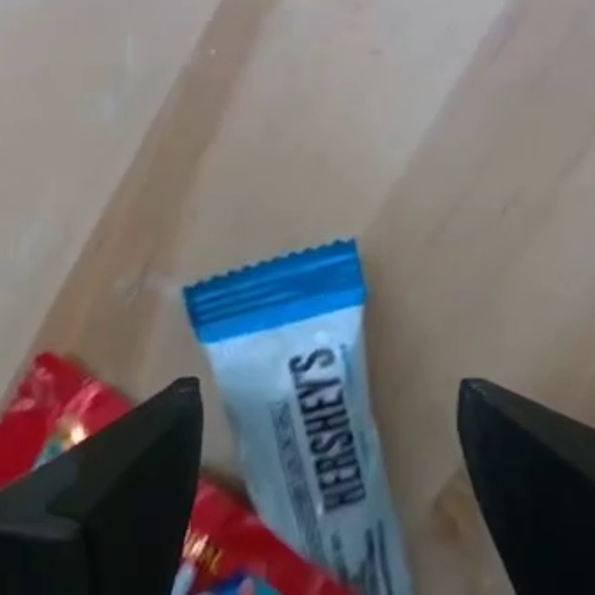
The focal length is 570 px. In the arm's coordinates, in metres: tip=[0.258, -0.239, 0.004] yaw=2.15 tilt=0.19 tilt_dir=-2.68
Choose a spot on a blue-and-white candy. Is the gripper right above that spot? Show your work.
Blue-and-white candy: pixel (302, 421)
Going straight down, the gripper lands at: (333, 401)
Error right in the picture ≈ -0.007 m
Error up in the picture ≈ -0.003 m
Picture right, in the arm's axes = (cos(yaw), sin(yaw)) = (cos(2.15), sin(2.15)) = (-0.547, 0.837)
Picture up, in the arm's axes = (-sin(yaw), cos(yaw)) = (-0.837, -0.547)
Move = error right * picture right + error up * picture up = -0.007 * (-0.547, 0.837) + (-0.003) * (-0.837, -0.547) = (0.006, -0.004) m
Target = tip + move = (0.258, -0.239) + (0.006, -0.004) = (0.264, -0.243) m
Distance to move = sqrt(0.006^2 + (-0.004)^2) = 0.007 m
Lined up (within 0.02 m)? 0.007 < 0.02, so yes
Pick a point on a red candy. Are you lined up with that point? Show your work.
Red candy: pixel (25, 435)
Going straight down, the gripper lands at: (333, 401)
Error right in the picture ≈ -0.062 m
Error up in the picture ≈ -0.009 m
Picture right, in the arm's axes = (cos(yaw), sin(yaw)) = (cos(2.15), sin(2.15)) = (-0.547, 0.837)
Picture up, in the arm's axes = (-sin(yaw), cos(yaw)) = (-0.837, -0.547)
Move = error right * picture right + error up * picture up = -0.062 * (-0.547, 0.837) + (-0.009) * (-0.837, -0.547) = (0.041, -0.047) m
Target = tip + move = (0.258, -0.239) + (0.041, -0.047) = (0.299, -0.286) m
Distance to move = sqrt(0.041^2 + (-0.047)^2) = 0.062 m
Lined up (within 0.02 m)? 0.062 >= 0.02, so no
